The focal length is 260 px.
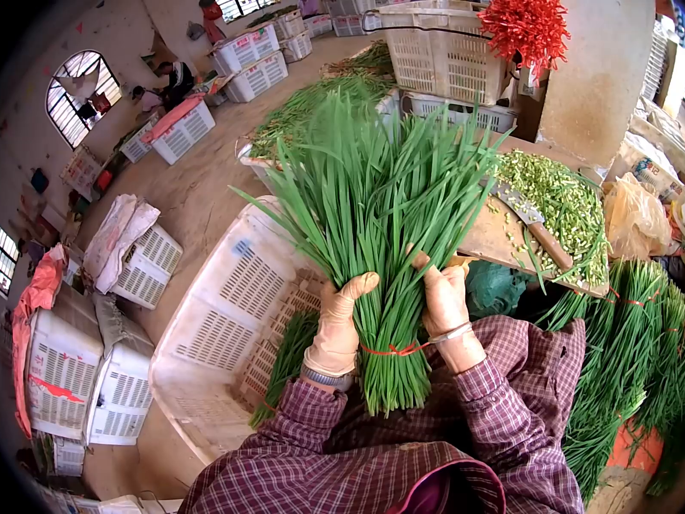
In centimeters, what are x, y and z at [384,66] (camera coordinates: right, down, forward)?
(18.8, -95.4, 105.8)

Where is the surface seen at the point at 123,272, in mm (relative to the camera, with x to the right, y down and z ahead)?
(-1029, 70, 913)

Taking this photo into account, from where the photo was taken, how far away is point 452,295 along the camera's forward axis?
26.7 cm

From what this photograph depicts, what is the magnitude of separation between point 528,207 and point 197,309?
2.893 ft

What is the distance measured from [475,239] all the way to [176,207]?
1797 millimetres

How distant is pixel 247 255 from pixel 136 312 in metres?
0.984

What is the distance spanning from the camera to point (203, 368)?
72.6 cm

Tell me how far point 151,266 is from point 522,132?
68.32 inches

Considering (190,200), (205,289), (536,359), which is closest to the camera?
(536,359)

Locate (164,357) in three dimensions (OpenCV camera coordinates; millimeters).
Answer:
(-501, 274, 571)

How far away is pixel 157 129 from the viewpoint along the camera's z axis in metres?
1.776

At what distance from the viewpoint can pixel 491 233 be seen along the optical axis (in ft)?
1.509

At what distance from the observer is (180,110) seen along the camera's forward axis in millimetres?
1736

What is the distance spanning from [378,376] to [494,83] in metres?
0.881

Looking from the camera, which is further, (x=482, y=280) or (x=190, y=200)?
(x=190, y=200)

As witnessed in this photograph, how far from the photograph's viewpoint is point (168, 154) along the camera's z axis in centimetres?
190.1

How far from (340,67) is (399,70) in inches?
21.35

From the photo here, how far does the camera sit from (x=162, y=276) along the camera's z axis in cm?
113.8

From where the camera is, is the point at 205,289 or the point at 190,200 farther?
the point at 190,200

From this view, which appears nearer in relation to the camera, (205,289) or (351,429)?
(351,429)

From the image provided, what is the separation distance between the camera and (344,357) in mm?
323

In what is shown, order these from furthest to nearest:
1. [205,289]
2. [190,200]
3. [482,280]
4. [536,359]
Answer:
[190,200], [205,289], [482,280], [536,359]

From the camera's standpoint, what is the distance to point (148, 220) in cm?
96.1
